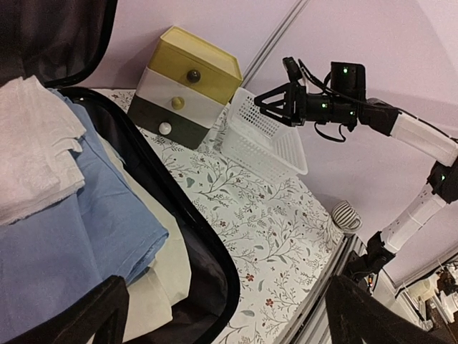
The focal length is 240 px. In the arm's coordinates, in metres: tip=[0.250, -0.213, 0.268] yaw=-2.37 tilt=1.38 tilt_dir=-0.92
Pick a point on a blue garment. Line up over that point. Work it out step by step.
Blue garment: at (48, 265)
Going straight down, the gripper lands at: (149, 333)
Gap right in the image ≈ -0.085 m
Gap up in the image ≈ 0.014 m
Image right, in the arm's axes = (cos(yaw), sin(yaw)) = (cos(-2.37), sin(-2.37)) = (-0.717, -0.697)
Image up, in the arm's axes = (-sin(yaw), cos(yaw)) = (0.697, -0.717)
Move = gap right × image right + gap up × image up = -0.085 × (-0.717, -0.697) + 0.014 × (0.697, -0.717) = (0.071, 0.049) m
Goal = tip + move = (0.250, -0.213) + (0.071, 0.049) = (0.321, -0.164) m
Distance to move = √(0.071² + 0.049²) = 0.086 m
Lined up already (within 0.02 m)? 0.086 ≥ 0.02, so no
